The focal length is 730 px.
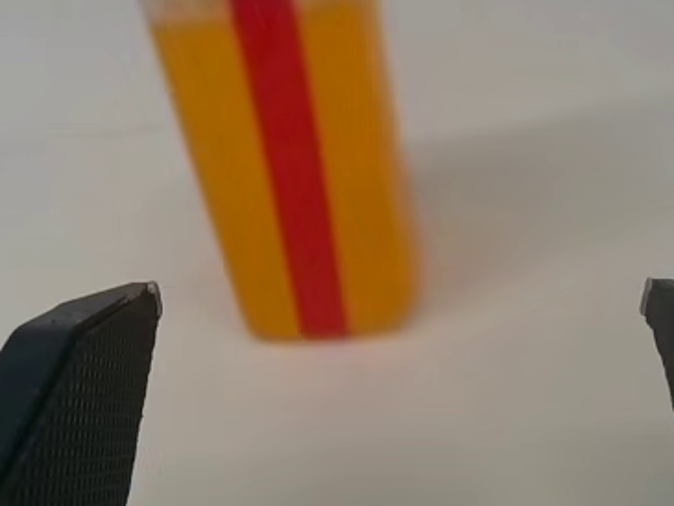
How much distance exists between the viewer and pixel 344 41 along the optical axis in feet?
0.456

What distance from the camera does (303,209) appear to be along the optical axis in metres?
0.157

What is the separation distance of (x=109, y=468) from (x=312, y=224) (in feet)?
0.283

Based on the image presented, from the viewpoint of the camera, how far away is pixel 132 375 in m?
0.091

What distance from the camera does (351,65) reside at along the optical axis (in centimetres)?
14.1

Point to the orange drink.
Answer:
[285, 167]

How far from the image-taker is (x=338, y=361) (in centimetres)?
16.8

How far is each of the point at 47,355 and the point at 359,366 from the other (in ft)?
0.332

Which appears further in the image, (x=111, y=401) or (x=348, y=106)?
(x=348, y=106)

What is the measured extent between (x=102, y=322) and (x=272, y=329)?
9.5 centimetres

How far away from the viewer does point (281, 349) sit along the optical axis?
0.572ft

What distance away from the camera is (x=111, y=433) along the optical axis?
82mm

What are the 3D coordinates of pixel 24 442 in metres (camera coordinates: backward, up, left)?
(-0.062, -0.016, 0.027)

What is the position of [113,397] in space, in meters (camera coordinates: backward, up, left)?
(-0.083, -0.017, 0.025)

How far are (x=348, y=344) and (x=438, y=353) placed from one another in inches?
0.85

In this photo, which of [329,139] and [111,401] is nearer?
[111,401]

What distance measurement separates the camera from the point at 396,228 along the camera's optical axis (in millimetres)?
161
